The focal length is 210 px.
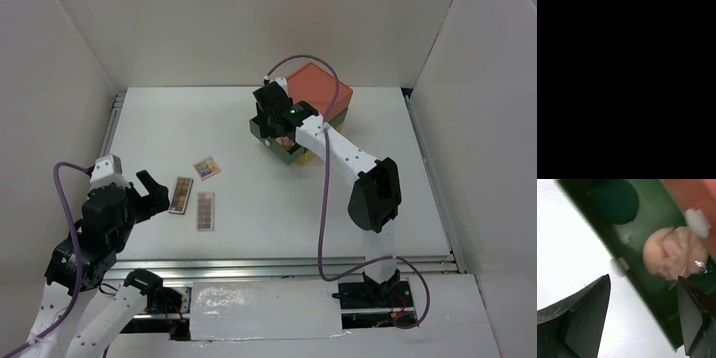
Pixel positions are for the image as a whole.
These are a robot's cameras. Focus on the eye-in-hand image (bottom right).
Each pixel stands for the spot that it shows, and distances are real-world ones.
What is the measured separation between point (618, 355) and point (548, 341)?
0.980 ft

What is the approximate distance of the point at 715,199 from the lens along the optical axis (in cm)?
9.4

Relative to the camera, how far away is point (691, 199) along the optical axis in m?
0.121

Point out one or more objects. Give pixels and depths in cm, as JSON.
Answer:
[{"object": "dark-green round compact", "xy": [613, 200], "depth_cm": 23.1}, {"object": "pulled-out green drawer", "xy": [662, 208], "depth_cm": 23.7}, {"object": "pink round compact", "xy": [675, 253], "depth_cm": 20.7}]

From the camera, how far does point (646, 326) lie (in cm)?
33.3

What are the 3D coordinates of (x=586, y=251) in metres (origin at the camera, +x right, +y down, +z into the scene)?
(-0.060, -0.027, 0.323)

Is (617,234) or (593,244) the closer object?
(617,234)

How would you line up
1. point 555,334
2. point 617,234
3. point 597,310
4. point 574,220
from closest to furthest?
point 555,334 < point 597,310 < point 617,234 < point 574,220

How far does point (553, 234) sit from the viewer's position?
0.323m

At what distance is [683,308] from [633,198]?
0.155 m

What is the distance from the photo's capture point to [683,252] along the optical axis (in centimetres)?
20.3

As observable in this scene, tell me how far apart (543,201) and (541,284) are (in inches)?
4.93

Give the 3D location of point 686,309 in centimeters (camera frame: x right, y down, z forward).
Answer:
(3.2, 2.2, 10.7)

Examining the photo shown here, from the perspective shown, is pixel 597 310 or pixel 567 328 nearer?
pixel 567 328

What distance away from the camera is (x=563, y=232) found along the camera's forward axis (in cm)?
32.2

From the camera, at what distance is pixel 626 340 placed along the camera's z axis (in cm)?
33.8

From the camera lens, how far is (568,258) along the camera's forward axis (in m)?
0.326

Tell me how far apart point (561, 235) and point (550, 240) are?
0.69 inches
